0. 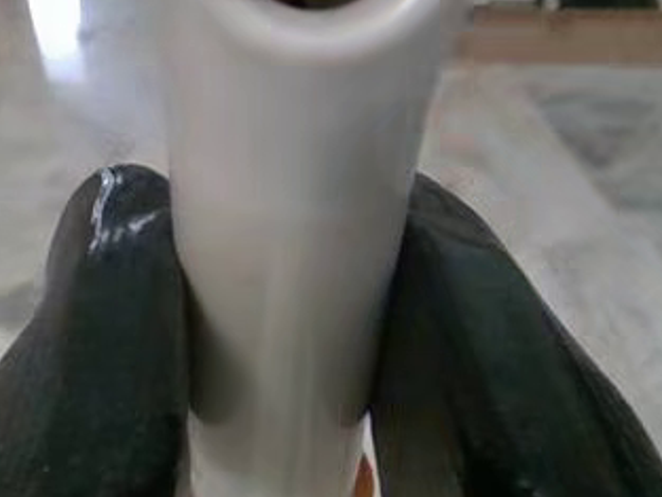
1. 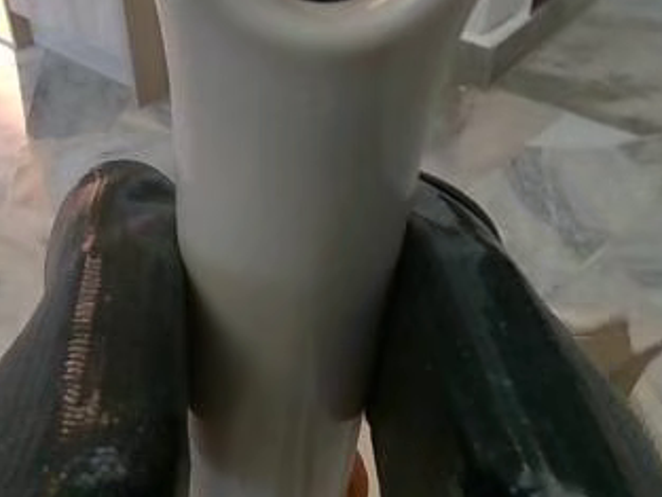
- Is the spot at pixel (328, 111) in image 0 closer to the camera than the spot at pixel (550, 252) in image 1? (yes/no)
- yes
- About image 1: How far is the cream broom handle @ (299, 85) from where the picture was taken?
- 6.1 centimeters
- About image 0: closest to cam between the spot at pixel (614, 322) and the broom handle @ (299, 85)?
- the broom handle @ (299, 85)
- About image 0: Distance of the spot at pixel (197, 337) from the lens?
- 8.2 centimeters
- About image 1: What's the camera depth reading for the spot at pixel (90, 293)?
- 6.9 centimeters
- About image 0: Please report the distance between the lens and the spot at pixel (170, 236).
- 7.9 centimeters
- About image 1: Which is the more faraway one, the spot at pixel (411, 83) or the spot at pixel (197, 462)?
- the spot at pixel (197, 462)
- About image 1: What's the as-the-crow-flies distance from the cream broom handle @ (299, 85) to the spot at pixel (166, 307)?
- 2.2 centimeters
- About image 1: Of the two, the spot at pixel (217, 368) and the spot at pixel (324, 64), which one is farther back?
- the spot at pixel (217, 368)
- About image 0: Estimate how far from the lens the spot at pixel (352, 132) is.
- 6.4 centimeters
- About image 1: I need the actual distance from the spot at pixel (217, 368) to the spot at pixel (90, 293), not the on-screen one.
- 1.9 centimeters
